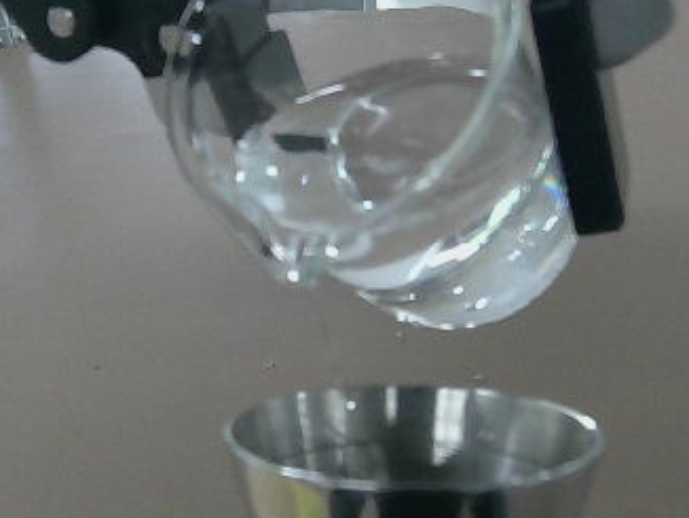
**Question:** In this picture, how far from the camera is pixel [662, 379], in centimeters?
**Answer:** around 43.9 centimeters

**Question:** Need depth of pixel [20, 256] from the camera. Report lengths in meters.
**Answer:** around 0.649 meters

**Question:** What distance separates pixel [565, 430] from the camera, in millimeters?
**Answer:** around 125 millimeters

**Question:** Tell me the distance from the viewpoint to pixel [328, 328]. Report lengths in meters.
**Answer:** around 0.513 meters

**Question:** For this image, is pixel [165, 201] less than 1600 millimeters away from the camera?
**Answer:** yes

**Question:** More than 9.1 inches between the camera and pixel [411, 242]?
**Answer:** no

